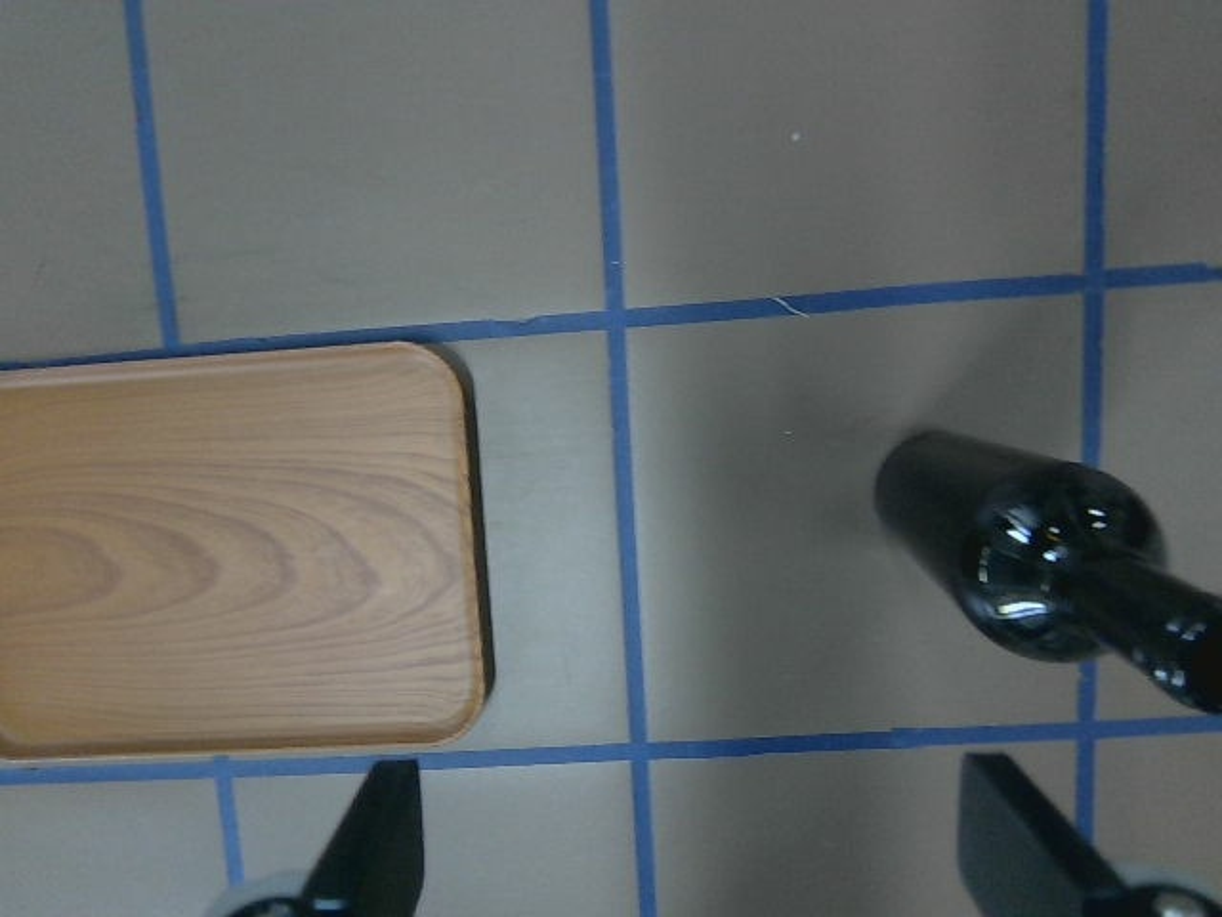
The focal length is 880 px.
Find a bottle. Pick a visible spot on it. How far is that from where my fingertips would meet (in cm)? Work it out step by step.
Where the fingertips would meet: at (684, 778), depth ~ 16.0 cm
Bottle: at (1045, 549), depth ~ 29.7 cm
Forward = object depth - fingertip depth = 29.7 - 16.0 = 13.7 cm
Right of the fingertips ~ 13.2 cm
Down from the fingertips ~ -2.7 cm
Distance = sqrt(forward**2 + right**2 + down**2) = sqrt(13.7**2 + 13.2**2 + (-2.7)**2) = 19.2 cm
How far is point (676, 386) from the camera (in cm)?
46.7
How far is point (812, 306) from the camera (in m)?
0.457
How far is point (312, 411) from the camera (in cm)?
48.1
